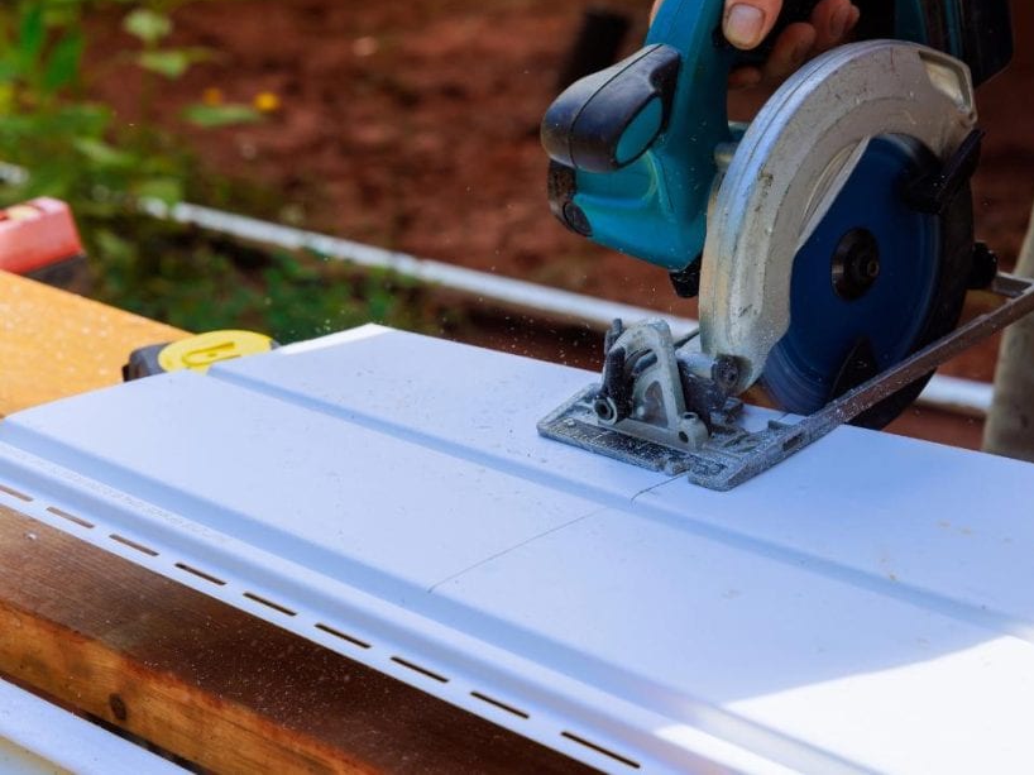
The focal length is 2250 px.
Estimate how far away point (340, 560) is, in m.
0.955
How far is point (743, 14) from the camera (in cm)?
103.9
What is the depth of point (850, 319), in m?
1.138
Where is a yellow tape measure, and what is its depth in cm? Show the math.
Position in the image: (195, 353)
Edges: (121, 367), (273, 340)
Apparent size = sqrt((273 - 121)^2 + (367 - 340)^2) = 154 px
Physical size ≈ 8.2 cm
Depth = focal length * physical size / apparent size = 2250 * 8.2 / 154 = 119.8 cm
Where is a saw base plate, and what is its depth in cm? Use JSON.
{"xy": [776, 438], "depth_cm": 104.8}
